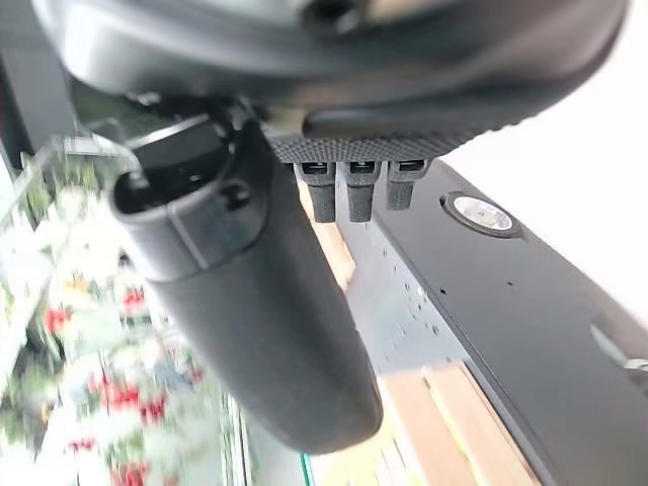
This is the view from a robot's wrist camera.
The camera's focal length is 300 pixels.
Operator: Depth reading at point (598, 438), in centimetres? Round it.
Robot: 35 centimeters
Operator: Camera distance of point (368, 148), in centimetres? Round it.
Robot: 8 centimeters
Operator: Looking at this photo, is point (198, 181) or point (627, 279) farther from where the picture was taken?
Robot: point (627, 279)
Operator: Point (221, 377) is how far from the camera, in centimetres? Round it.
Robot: 8 centimeters
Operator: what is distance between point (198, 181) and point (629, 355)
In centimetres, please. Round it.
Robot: 64 centimeters
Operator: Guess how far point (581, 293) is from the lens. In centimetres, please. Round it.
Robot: 53 centimeters
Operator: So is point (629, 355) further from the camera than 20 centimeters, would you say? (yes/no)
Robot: yes
